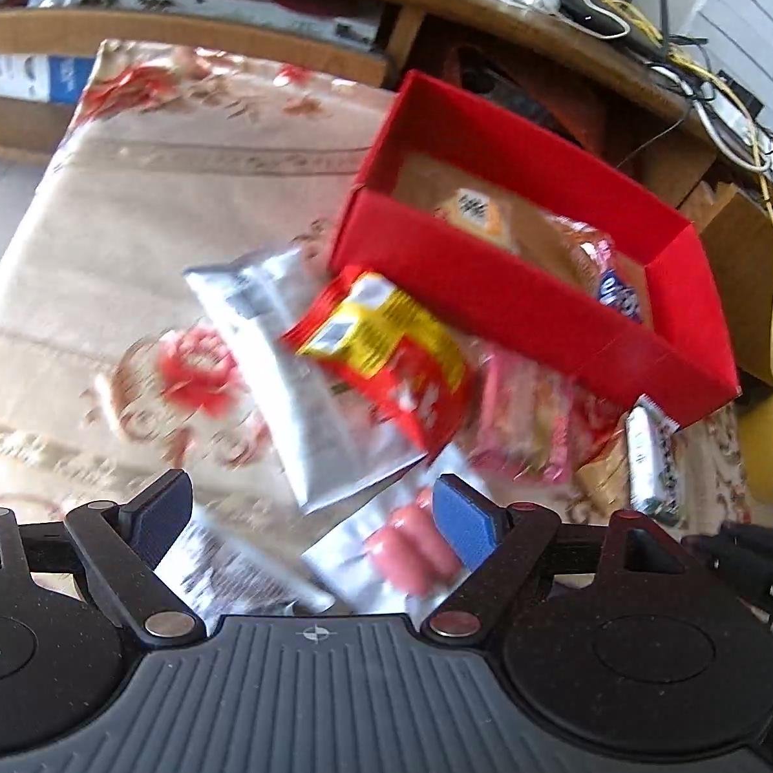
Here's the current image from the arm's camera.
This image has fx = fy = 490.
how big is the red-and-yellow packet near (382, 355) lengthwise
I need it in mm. 95 mm
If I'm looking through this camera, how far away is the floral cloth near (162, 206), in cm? 27.9 cm
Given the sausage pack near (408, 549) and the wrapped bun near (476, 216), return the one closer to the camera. The sausage pack
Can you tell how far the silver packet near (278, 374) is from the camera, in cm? 21.5 cm
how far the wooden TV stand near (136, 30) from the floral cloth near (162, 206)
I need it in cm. 24.0 cm
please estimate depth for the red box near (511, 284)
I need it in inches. 9.3 in
